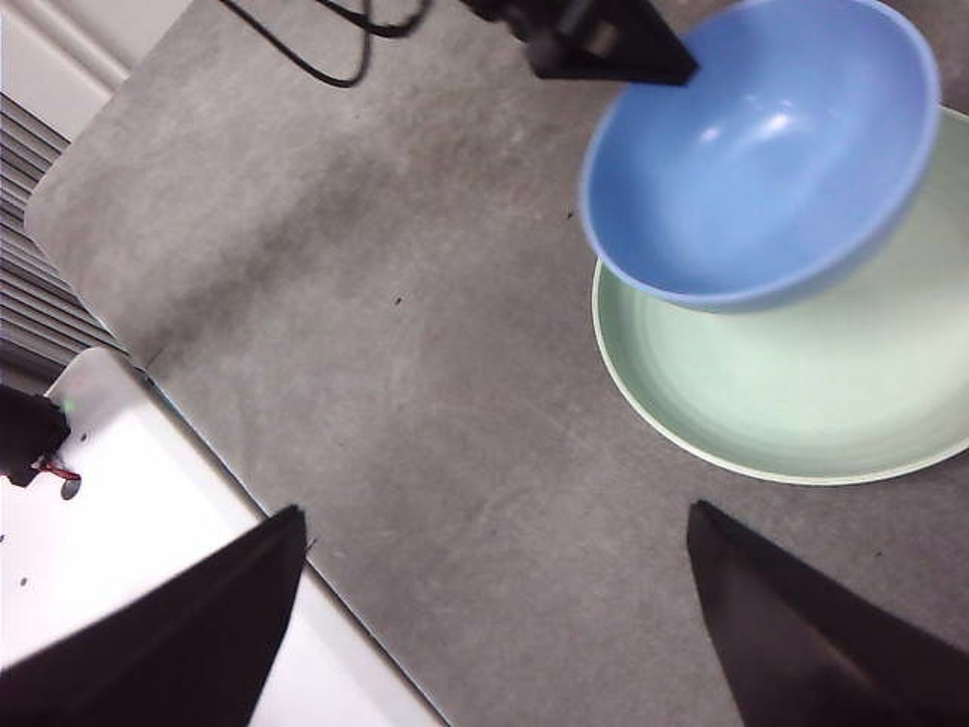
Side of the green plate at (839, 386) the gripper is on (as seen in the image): left
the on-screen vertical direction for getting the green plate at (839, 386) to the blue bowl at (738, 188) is up
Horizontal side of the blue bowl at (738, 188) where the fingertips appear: left
